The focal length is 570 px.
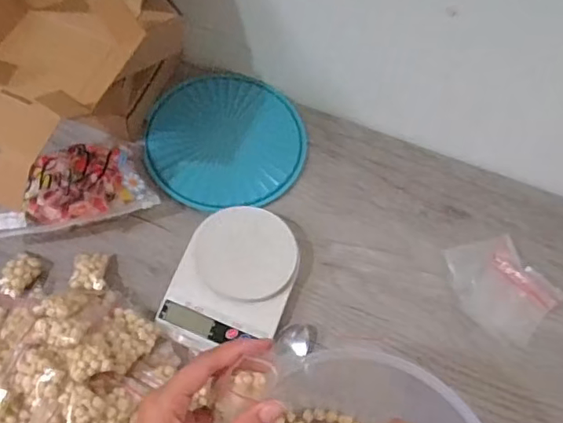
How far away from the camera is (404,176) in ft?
2.521

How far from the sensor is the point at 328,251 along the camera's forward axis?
0.704m

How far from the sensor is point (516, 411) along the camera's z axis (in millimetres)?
664

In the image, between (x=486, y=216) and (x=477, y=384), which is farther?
(x=486, y=216)

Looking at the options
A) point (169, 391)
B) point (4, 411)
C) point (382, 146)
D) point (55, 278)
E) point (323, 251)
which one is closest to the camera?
point (169, 391)

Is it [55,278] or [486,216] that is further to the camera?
[486,216]

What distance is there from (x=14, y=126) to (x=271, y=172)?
1.037 ft

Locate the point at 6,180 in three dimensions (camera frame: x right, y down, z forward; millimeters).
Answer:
(-267, -31, 526)

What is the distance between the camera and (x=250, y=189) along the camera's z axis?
0.716 meters

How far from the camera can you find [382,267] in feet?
2.305

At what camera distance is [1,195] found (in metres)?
0.526

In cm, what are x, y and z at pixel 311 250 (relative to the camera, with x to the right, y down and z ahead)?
(3.4, 4.7, 69.3)

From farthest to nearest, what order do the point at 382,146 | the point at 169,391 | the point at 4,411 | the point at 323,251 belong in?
the point at 382,146
the point at 323,251
the point at 4,411
the point at 169,391

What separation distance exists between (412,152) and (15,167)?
0.503 meters

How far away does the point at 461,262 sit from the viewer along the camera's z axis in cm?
70.1

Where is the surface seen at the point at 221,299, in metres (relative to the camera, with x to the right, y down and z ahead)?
(-0.068, 0.100, 0.637)

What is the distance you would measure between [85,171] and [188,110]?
16.9 cm

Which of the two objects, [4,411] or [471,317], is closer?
[4,411]

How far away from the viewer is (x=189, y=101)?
758mm

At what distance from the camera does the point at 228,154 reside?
717 millimetres

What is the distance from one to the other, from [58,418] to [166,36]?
41.3 cm

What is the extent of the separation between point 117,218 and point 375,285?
31.8cm

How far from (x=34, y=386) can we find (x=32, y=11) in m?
0.383
